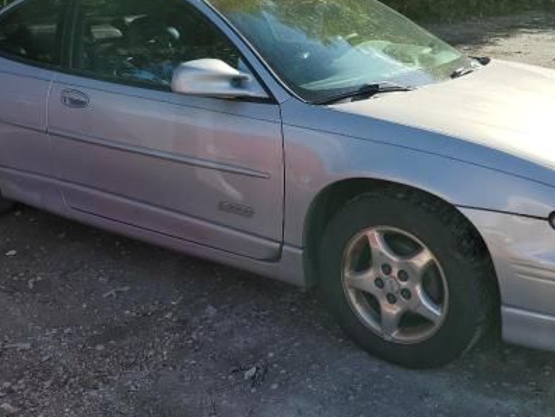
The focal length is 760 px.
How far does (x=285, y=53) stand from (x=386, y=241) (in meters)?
0.99

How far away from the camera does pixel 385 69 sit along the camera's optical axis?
3461 mm

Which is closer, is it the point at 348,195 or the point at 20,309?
the point at 348,195

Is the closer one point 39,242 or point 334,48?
point 334,48

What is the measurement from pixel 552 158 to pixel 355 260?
2.88 feet

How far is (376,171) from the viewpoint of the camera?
285 centimetres

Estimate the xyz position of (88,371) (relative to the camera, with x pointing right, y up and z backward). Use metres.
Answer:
(-0.76, -0.65, -3.15)

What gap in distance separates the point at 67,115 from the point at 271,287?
4.41 feet

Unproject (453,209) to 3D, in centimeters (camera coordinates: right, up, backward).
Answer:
(65, 0, -276)

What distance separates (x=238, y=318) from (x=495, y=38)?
1044 cm

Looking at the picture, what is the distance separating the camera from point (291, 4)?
3726 millimetres

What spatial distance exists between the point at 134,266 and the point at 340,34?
163cm

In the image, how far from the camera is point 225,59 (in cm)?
336

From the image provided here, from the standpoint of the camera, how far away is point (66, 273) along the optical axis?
13.2ft

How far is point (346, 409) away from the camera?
2832 mm

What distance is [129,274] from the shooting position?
3986 millimetres

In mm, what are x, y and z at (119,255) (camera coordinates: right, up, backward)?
(-860, -253, -4220)

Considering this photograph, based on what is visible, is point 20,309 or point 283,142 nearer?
point 283,142

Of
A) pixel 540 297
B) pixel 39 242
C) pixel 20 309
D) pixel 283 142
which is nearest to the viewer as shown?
pixel 540 297

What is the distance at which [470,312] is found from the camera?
2751 mm

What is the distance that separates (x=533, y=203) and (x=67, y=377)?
1.93 metres

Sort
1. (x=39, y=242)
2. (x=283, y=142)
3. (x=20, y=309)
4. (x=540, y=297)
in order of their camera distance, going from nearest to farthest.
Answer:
1. (x=540, y=297)
2. (x=283, y=142)
3. (x=20, y=309)
4. (x=39, y=242)

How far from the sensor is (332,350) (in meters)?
3.22
